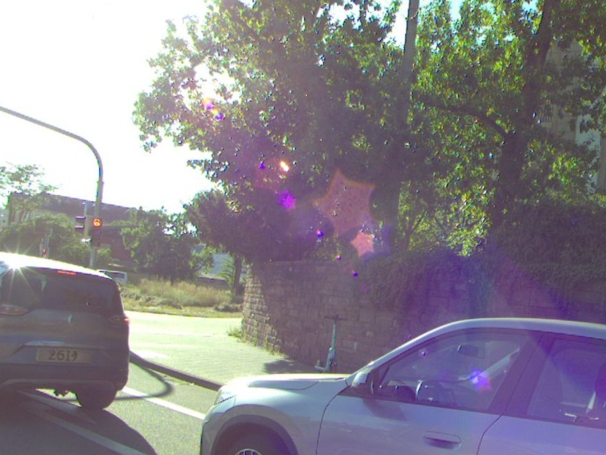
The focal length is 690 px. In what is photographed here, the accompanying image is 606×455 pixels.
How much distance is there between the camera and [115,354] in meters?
7.92

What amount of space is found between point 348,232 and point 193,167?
5.52 m

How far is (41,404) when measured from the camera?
8.56m

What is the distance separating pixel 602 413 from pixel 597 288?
23.6 feet

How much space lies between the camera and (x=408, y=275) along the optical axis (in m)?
13.1

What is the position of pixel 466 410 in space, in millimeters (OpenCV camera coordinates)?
(852, 910, 3462)

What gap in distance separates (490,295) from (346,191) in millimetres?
4242

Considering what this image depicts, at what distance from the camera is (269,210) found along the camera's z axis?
19.4m

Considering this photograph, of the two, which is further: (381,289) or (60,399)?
(381,289)

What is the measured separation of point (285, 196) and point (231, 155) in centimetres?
171

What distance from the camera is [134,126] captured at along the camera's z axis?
52.8 ft

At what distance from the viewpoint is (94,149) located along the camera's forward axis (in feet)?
70.2

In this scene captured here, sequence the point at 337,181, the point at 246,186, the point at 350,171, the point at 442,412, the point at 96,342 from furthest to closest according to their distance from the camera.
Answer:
the point at 246,186, the point at 337,181, the point at 350,171, the point at 96,342, the point at 442,412

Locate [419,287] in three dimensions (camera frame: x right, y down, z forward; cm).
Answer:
(223, 109, 1310)

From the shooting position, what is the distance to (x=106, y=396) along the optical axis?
8.38 meters

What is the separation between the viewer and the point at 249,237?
65.2 feet

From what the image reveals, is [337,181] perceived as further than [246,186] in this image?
No

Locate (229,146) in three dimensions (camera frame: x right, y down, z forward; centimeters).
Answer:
(-197, -209, 2014)

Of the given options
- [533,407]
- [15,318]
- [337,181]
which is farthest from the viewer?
[337,181]

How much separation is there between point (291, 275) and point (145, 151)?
4.56 meters

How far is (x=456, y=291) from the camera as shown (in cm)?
1230

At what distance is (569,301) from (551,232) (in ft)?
4.82

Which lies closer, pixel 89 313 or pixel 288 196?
pixel 89 313
